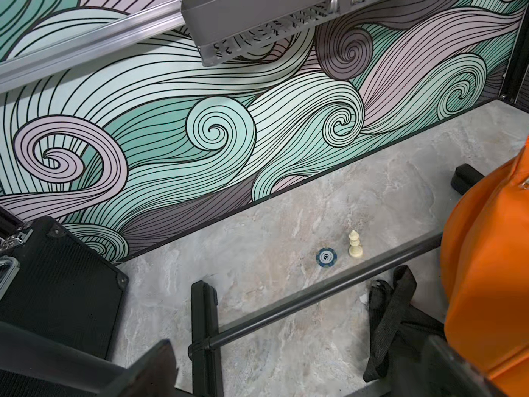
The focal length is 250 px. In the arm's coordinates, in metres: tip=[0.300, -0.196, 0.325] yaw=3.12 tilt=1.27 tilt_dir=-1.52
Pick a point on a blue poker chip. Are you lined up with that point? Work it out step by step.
Blue poker chip: at (326, 257)
Where the gripper would land if it went straight down: below the picture
Gap right in the picture: about -0.017 m
Gap up in the picture: about 0.248 m
Picture right, in the arm's axes = (cos(yaw), sin(yaw)) = (cos(3.12), sin(3.12)) = (-1.000, 0.022)
Picture up, in the arm's axes = (-sin(yaw), cos(yaw)) = (-0.022, -1.000)
Move = gap right * picture right + gap up * picture up = -0.017 * (-1.000, 0.022) + 0.248 * (-0.022, -1.000) = (0.012, -0.248) m
Target = tip + move = (0.300, -0.196) + (0.012, -0.248) = (0.312, -0.444) m
Length of the move = sqrt(0.012^2 + (-0.248)^2) = 0.248 m
Lined up (within 0.02 m)? 0.248 >= 0.02, so no
